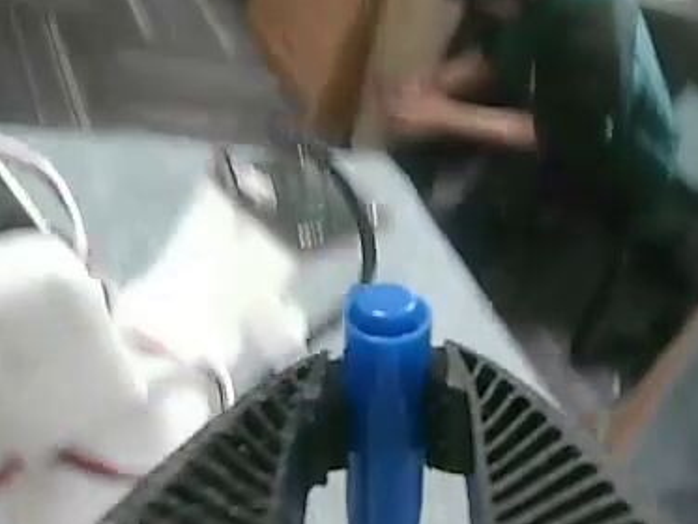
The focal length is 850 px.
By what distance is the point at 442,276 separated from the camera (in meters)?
0.694

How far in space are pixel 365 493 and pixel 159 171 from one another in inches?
21.55

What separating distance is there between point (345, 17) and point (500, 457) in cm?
174.4

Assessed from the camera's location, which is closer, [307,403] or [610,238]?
[307,403]

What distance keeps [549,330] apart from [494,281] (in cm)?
16.0

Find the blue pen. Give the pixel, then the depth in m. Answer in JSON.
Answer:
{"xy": [386, 478], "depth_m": 0.134}

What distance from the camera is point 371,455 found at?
0.433 feet

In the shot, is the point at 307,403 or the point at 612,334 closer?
the point at 307,403

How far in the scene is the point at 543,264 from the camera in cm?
168.8

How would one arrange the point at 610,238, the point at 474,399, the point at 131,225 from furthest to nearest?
the point at 610,238, the point at 131,225, the point at 474,399

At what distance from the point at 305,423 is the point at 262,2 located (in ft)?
6.748

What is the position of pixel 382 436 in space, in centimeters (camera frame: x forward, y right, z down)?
(13.0, 0.5, 2.6)

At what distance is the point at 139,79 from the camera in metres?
1.864

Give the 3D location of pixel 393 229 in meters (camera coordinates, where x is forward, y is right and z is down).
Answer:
(0.715, 0.038, -0.028)

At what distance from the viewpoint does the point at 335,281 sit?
0.640m

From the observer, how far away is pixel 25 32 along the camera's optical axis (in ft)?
6.000

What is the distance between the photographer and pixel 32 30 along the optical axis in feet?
6.053

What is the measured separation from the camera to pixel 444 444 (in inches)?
5.04
